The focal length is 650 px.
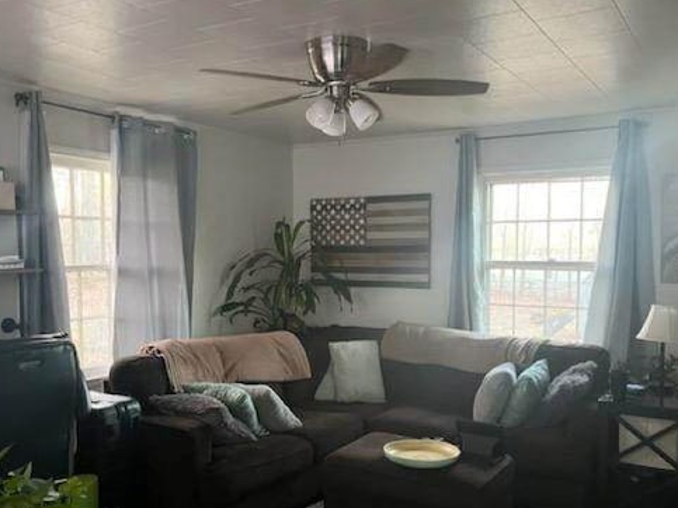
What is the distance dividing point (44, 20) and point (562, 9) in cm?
201

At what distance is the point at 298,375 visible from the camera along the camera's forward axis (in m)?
4.54

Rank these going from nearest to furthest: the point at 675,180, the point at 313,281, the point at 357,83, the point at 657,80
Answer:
the point at 357,83, the point at 657,80, the point at 675,180, the point at 313,281

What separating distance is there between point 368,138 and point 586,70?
7.51 feet

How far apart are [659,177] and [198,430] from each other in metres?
3.37

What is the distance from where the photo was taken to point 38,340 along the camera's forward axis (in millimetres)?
2538

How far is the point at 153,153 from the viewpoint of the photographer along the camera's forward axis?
439 cm

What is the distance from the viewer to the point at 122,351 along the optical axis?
417 cm

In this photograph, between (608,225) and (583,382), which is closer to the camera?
(583,382)

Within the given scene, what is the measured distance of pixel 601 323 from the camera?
449 cm

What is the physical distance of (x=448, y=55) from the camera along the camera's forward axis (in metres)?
3.10

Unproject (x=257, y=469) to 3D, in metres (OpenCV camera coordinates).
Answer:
(-0.42, 1.11, 3.30)

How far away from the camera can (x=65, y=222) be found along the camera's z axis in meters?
4.06

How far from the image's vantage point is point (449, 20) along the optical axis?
103 inches

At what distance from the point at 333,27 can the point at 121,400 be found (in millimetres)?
2134

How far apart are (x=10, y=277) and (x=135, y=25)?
177cm

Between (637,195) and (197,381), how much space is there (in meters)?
3.10

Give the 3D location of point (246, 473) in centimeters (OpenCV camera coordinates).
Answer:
(-47, 111, 324)

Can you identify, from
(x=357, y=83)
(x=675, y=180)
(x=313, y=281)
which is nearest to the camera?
(x=357, y=83)

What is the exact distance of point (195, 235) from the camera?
4.82m

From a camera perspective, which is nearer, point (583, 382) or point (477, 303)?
point (583, 382)

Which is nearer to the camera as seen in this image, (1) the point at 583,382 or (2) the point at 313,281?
(1) the point at 583,382

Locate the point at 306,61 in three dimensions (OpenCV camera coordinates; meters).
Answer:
(-0.16, -0.93, 3.19)
